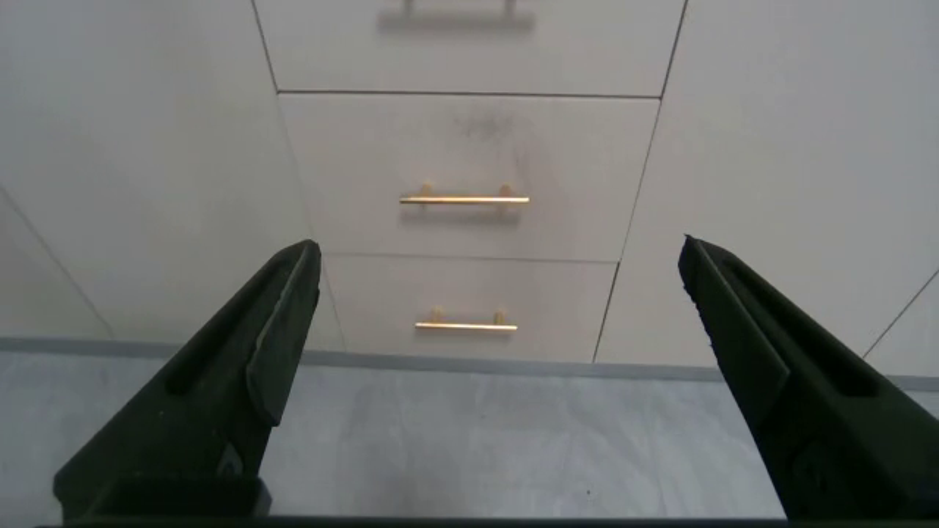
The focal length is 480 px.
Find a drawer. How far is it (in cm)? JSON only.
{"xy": [552, 46], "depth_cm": 48.9}
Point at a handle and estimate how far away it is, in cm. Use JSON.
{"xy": [421, 198], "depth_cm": 61.6}
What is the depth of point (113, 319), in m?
0.85
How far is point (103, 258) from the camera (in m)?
0.73
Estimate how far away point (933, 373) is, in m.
0.83
